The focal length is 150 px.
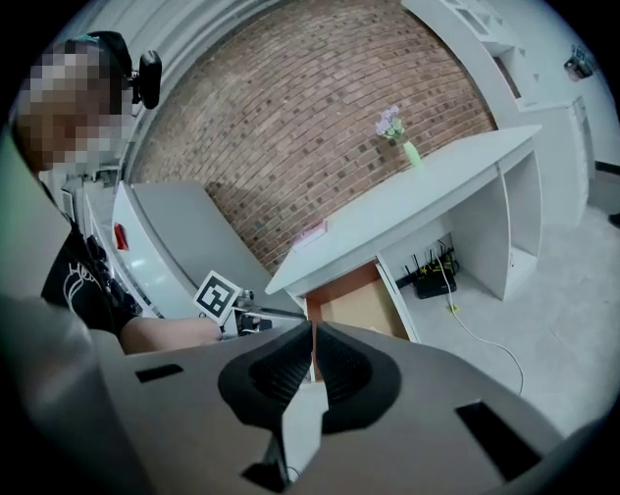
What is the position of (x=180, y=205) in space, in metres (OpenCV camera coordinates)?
(-0.746, -0.242, 0.684)

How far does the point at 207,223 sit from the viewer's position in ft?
2.67

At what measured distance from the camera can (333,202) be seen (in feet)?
3.05

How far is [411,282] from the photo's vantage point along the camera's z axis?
97.0 cm

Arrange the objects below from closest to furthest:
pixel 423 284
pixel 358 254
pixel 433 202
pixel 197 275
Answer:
1. pixel 433 202
2. pixel 358 254
3. pixel 197 275
4. pixel 423 284

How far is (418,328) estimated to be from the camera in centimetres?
69.2

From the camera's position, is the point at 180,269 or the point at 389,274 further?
the point at 180,269

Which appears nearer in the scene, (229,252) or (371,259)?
(371,259)

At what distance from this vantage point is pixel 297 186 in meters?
0.92

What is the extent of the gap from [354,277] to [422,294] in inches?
27.79

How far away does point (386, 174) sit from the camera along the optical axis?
2.678 feet

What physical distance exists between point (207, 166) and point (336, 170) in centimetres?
95.9

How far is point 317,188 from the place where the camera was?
0.91m

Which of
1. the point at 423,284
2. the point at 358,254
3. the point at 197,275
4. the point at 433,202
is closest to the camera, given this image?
the point at 433,202

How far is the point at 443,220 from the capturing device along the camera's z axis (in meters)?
0.72

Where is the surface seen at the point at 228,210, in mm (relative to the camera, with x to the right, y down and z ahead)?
(-626, -284, 1034)

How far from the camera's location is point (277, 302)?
1.01m

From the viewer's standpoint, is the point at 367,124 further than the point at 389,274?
Yes

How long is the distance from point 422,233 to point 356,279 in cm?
63.4

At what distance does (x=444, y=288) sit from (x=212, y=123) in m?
1.96

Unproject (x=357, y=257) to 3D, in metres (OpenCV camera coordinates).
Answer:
(0.138, 0.029, 0.419)

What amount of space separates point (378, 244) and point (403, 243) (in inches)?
23.02

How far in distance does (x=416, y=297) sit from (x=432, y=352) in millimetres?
1082
